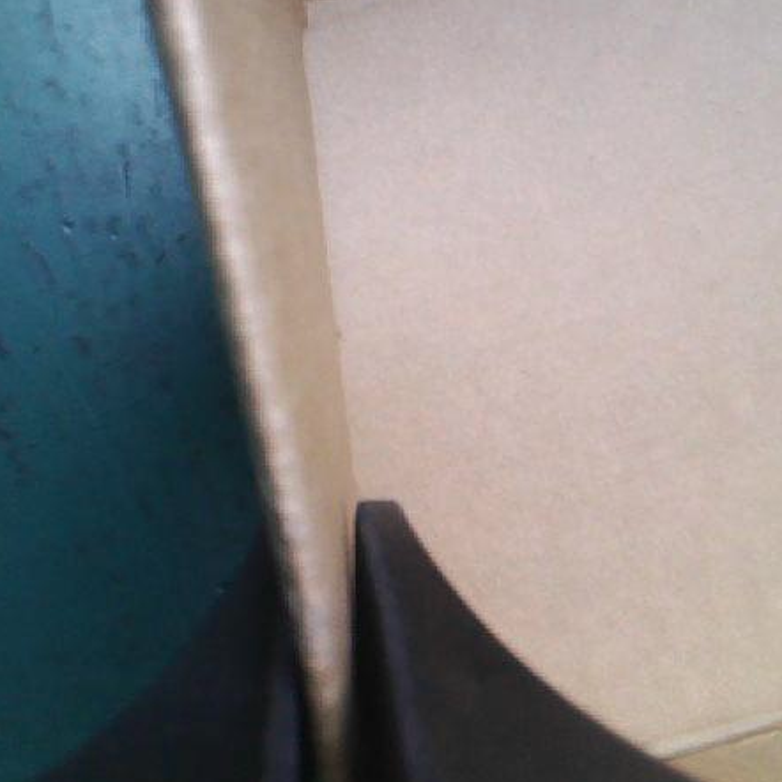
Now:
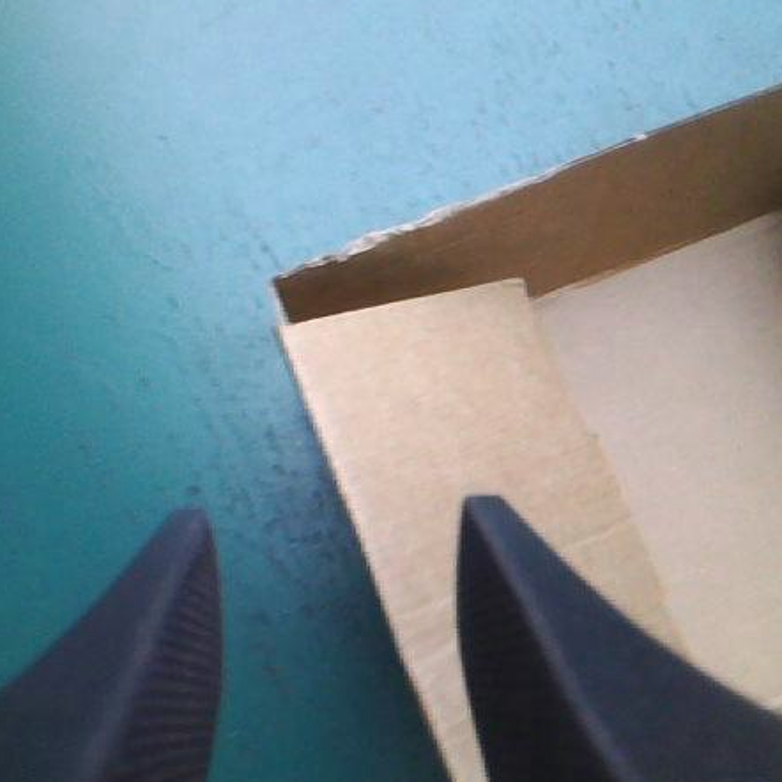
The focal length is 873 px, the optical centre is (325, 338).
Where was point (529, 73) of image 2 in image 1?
out of view
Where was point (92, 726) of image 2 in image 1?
on the gripper
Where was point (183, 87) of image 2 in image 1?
out of view
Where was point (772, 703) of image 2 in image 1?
[780, 570]
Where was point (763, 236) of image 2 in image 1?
out of view
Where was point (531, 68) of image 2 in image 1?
out of view
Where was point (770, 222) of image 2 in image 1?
out of view
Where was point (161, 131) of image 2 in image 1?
out of view
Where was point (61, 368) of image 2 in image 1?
out of view
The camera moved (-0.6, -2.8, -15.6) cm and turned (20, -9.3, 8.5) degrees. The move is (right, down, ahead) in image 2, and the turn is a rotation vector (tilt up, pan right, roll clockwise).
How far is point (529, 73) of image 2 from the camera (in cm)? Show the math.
In image 1: out of view, so can't triangulate
Estimated depth: about 39.2 cm
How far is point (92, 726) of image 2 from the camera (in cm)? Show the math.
In image 1: it moves with the camera, so can't triangulate
Estimated depth: about 6.9 cm
